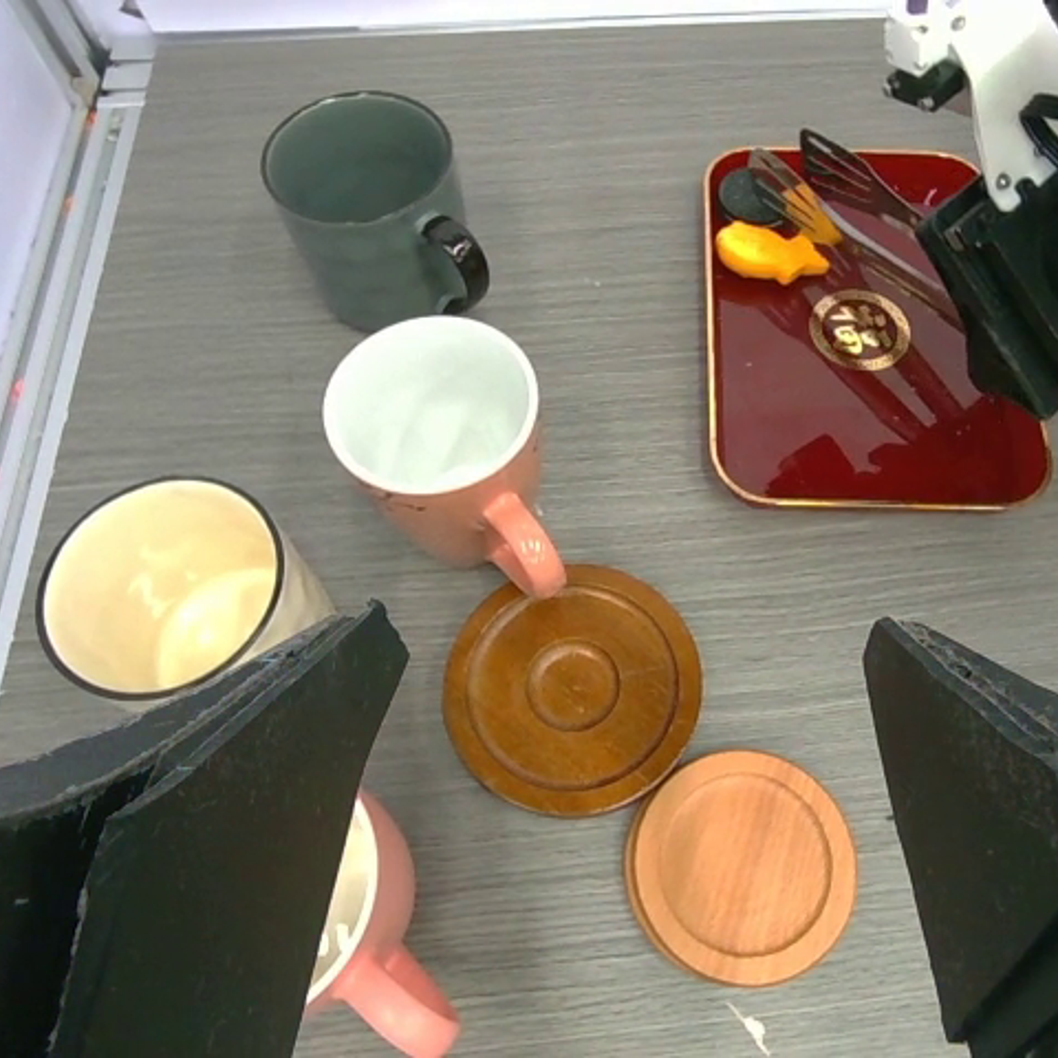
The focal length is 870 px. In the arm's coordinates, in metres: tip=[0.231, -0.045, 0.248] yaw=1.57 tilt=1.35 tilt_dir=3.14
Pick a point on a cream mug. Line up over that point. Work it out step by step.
Cream mug: at (173, 583)
Going straight down, the gripper lands at: (629, 832)
Offset right in the picture ≈ -0.190 m
Offset up in the picture ≈ 0.095 m
Picture right, in the arm's axes = (cos(yaw), sin(yaw)) = (cos(1.57), sin(1.57)) = (0.001, 1.000)
Picture up, in the arm's axes = (-sin(yaw), cos(yaw)) = (-1.000, 0.001)
Move = offset right × picture right + offset up × picture up = -0.190 × (0.001, 1.000) + 0.095 × (-1.000, 0.001) = (-0.095, -0.190) m
Target = tip + move = (0.231, -0.045) + (-0.095, -0.190) = (0.136, -0.235) m
Distance to move = √((-0.095)² + (-0.190)²) = 0.212 m
Lined up before moving (within 0.02 m)? 0.212 ≥ 0.02, so no
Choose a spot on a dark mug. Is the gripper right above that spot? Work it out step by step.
Dark mug: at (360, 166)
Going straight down, the gripper lands at: (629, 832)
Offset right in the picture ≈ -0.140 m
Offset up in the picture ≈ 0.323 m
Picture right, in the arm's axes = (cos(yaw), sin(yaw)) = (cos(1.57), sin(1.57)) = (0.001, 1.000)
Picture up, in the arm's axes = (-sin(yaw), cos(yaw)) = (-1.000, 0.001)
Move = offset right × picture right + offset up × picture up = -0.140 × (0.001, 1.000) + 0.323 × (-1.000, 0.001) = (-0.323, -0.140) m
Target = tip + move = (0.231, -0.045) + (-0.323, -0.140) = (-0.092, -0.185) m
Distance to move = √((-0.323)² + (-0.140)²) = 0.352 m
Lined up (within 0.02 m)? 0.352 ≥ 0.02, so no
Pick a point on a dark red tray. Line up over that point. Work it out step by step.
Dark red tray: at (814, 428)
Going straight down, the gripper lands at: (629, 832)
Offset right in the picture ≈ 0.095 m
Offset up in the picture ≈ 0.198 m
Picture right, in the arm's axes = (cos(yaw), sin(yaw)) = (cos(1.57), sin(1.57)) = (0.001, 1.000)
Picture up, in the arm's axes = (-sin(yaw), cos(yaw)) = (-1.000, 0.001)
Move = offset right × picture right + offset up × picture up = 0.095 × (0.001, 1.000) + 0.198 × (-1.000, 0.001) = (-0.198, 0.095) m
Target = tip + move = (0.231, -0.045) + (-0.198, 0.095) = (0.033, 0.050) m
Distance to move = √((-0.198)² + 0.095²) = 0.220 m
Lined up before moving (within 0.02 m)? 0.220 ≥ 0.02, so no
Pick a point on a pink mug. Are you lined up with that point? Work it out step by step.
Pink mug: at (433, 397)
Going straight down, the gripper lands at: (629, 832)
Offset right in the picture ≈ -0.085 m
Offset up in the picture ≈ 0.172 m
Picture right, in the arm's axes = (cos(yaw), sin(yaw)) = (cos(1.57), sin(1.57)) = (0.001, 1.000)
Picture up, in the arm's axes = (-sin(yaw), cos(yaw)) = (-1.000, 0.001)
Move = offset right × picture right + offset up × picture up = -0.085 × (0.001, 1.000) + 0.172 × (-1.000, 0.001) = (-0.172, -0.085) m
Target = tip + move = (0.231, -0.045) + (-0.172, -0.085) = (0.059, -0.130) m
Distance to move = √((-0.172)² + (-0.085)²) = 0.192 m
Lined up (within 0.02 m)? 0.192 ≥ 0.02, so no
